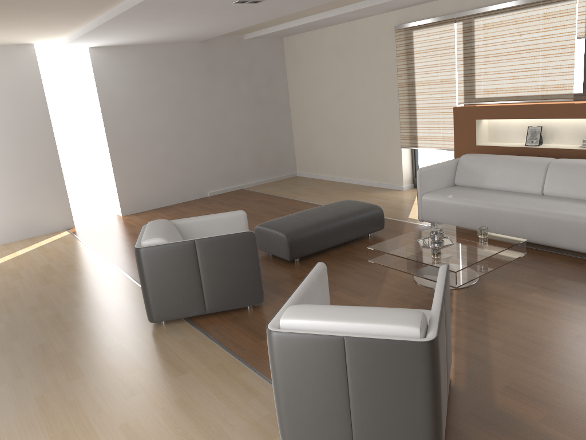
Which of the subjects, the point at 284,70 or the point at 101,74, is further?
the point at 284,70

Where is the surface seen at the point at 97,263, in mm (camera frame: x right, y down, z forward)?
(-2193, 485, 5694)

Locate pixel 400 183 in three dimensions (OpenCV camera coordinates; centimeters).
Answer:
(161, -54, 759)

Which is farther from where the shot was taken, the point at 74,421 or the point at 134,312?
the point at 134,312

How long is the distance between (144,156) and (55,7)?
348cm

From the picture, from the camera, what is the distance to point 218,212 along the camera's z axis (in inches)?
295

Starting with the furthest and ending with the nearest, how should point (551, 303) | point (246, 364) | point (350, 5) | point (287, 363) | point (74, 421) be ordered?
point (350, 5) → point (551, 303) → point (246, 364) → point (74, 421) → point (287, 363)

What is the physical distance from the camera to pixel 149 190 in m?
8.08

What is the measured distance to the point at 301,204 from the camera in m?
7.41

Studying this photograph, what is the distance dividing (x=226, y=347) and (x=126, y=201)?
502cm

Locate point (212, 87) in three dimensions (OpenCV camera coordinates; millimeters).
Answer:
(-1347, -2195, 8444)

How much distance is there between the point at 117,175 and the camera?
7.76m

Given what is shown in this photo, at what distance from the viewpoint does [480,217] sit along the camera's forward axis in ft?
16.5

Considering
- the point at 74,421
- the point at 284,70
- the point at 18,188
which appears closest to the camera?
the point at 74,421

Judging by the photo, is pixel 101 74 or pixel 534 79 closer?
pixel 534 79

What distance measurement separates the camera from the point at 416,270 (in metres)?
3.91

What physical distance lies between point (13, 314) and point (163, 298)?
1.64 metres

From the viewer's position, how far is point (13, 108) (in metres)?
6.83

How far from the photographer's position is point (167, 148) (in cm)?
816

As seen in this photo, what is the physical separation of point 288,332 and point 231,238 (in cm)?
172

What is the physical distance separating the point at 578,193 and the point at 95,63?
6.44 metres

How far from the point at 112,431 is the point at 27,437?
478 mm

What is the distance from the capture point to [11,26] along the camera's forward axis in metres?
5.31
